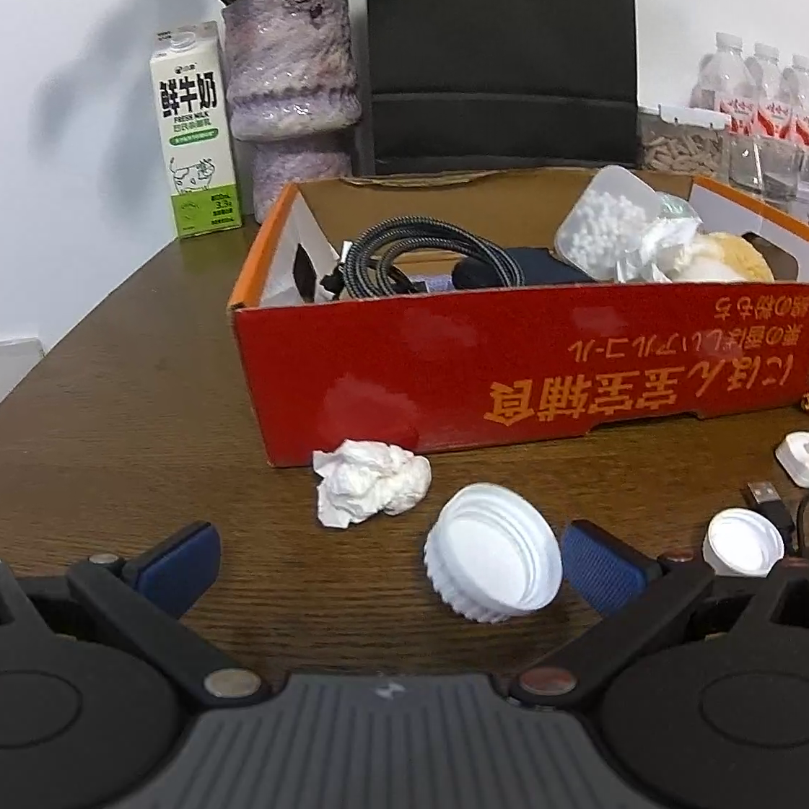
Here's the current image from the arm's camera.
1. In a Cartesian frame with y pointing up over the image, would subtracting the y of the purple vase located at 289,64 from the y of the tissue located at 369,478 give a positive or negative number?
negative
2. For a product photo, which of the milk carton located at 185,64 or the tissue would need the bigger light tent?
the milk carton
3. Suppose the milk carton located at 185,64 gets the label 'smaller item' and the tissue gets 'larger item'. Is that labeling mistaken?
yes
